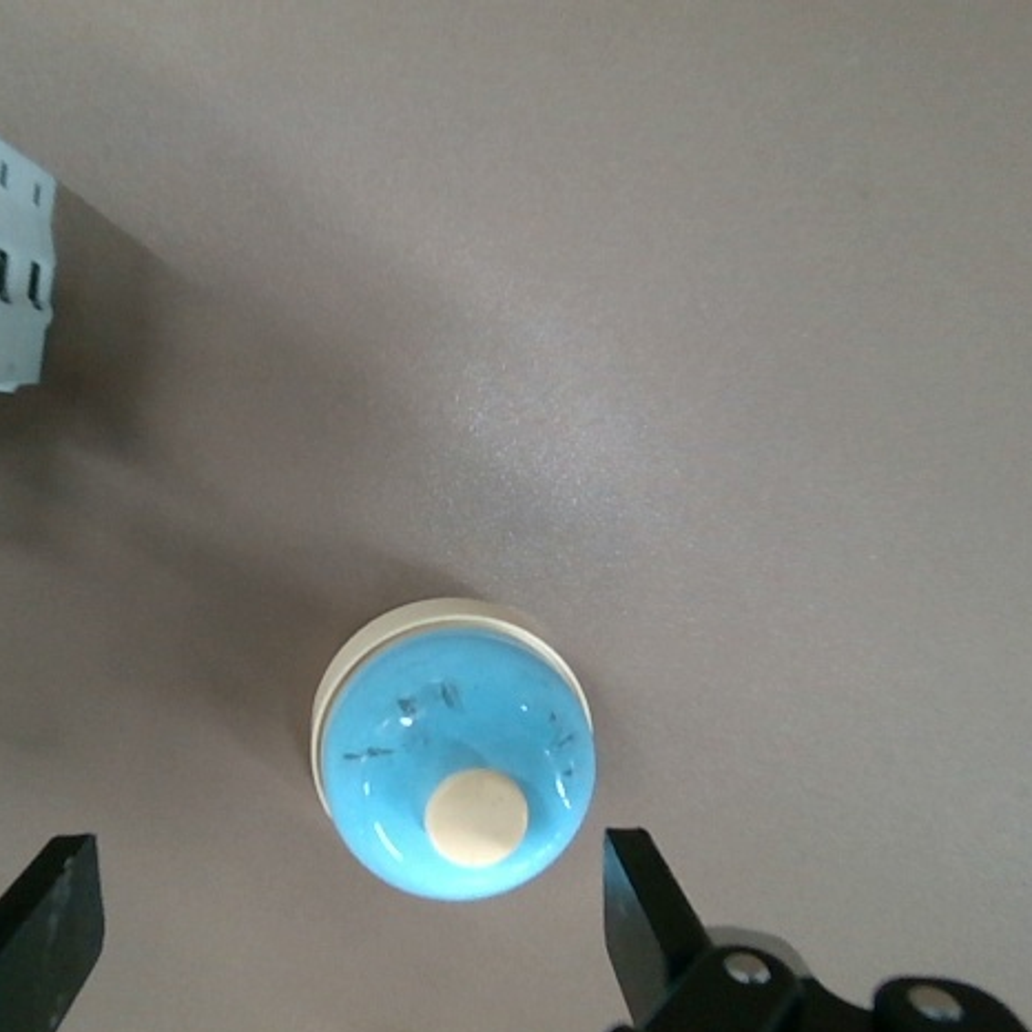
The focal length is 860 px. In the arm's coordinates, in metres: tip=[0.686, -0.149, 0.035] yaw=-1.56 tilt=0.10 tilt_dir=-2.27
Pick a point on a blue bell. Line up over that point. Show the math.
Blue bell: pixel (459, 751)
Going straight down, the gripper lands at: (350, 818)
Gap right in the picture ≈ 0.021 m
Gap up in the picture ≈ 0.017 m
Picture right, in the arm's axes = (cos(yaw), sin(yaw)) = (cos(-1.56), sin(-1.56)) = (0.011, -1.000)
Picture up, in the arm's axes = (-sin(yaw), cos(yaw)) = (1.000, 0.011)
Move = gap right × picture right + gap up × picture up = 0.021 × (0.011, -1.000) + 0.017 × (1.000, 0.011) = (0.017, -0.021) m
Target = tip + move = (0.686, -0.149) + (0.017, -0.021) = (0.703, -0.170) m
Length of the move = √(0.017² + (-0.021)²) = 0.027 m
Lined up to begin with (within 0.02 m)? 0.027 ≥ 0.02, so no
